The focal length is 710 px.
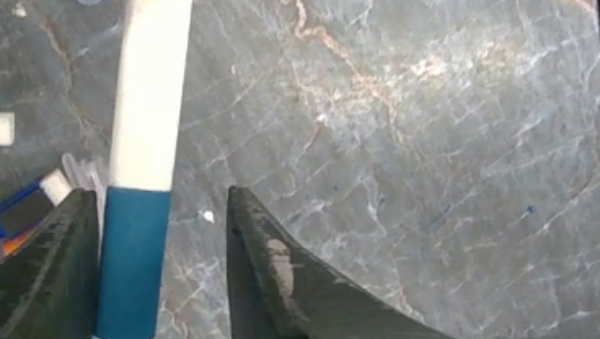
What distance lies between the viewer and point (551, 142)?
29.6 centimetres

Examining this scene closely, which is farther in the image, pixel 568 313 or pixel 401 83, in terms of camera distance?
pixel 568 313

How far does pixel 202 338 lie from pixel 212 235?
0.045 metres

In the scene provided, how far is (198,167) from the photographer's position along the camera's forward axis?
0.272 metres

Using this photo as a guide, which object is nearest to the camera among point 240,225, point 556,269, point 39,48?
point 240,225

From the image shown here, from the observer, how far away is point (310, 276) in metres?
0.100

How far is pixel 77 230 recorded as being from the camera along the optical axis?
11.4 centimetres

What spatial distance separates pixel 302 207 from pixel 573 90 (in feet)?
0.371

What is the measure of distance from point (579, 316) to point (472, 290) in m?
0.048

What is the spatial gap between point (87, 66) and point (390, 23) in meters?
0.114

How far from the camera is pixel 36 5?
0.242 metres

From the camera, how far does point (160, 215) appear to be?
0.441 feet

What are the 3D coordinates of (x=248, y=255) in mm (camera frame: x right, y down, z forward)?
(-8, 13, 107)

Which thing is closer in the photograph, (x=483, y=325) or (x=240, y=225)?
(x=240, y=225)

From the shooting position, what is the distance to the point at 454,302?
30.9 centimetres

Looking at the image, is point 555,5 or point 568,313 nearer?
point 555,5

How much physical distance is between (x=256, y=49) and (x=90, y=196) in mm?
140

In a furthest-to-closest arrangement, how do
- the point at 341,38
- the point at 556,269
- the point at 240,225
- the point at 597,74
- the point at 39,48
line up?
the point at 556,269, the point at 597,74, the point at 341,38, the point at 39,48, the point at 240,225

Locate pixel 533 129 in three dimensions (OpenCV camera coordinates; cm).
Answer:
(8.9, -1.6, 29.3)

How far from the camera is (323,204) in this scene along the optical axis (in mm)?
286

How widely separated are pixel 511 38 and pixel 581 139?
0.051 m

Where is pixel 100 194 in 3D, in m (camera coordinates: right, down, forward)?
(-0.075, 0.010, 0.257)

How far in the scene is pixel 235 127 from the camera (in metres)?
0.270
